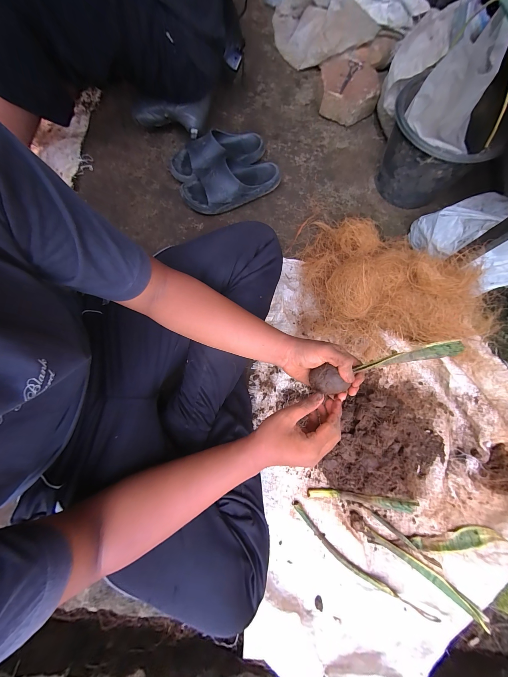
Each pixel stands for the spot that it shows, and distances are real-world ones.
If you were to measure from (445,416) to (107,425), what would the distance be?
0.745m

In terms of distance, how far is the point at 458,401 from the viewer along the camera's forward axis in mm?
540

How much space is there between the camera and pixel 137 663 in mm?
470

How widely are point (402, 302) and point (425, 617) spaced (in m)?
0.658

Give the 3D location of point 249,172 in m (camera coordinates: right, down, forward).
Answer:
(-0.013, -0.509, 0.693)

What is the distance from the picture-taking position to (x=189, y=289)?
375 mm

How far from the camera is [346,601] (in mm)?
489

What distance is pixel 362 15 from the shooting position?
769 mm

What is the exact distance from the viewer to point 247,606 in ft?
1.143

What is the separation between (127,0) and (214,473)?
0.990 metres

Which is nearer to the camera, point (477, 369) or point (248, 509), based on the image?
point (248, 509)

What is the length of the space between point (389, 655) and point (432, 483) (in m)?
0.344

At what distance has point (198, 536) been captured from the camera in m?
0.379

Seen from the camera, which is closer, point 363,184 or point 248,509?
point 248,509

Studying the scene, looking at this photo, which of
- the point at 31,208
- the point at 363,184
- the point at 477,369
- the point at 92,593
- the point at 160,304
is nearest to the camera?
the point at 31,208

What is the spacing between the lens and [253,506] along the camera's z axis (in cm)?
39.9

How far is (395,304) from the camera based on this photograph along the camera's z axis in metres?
0.554

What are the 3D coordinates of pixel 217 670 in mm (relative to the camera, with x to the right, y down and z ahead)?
(-76, 687, 468)

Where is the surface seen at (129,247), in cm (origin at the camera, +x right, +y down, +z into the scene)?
(-16.8, -12.3, 30.5)

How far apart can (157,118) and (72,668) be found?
4.576 ft

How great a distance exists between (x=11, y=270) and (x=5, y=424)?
0.153 metres

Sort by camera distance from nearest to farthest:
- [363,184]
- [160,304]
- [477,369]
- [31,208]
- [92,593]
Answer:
1. [31,208]
2. [160,304]
3. [92,593]
4. [477,369]
5. [363,184]

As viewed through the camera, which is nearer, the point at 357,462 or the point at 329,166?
the point at 357,462
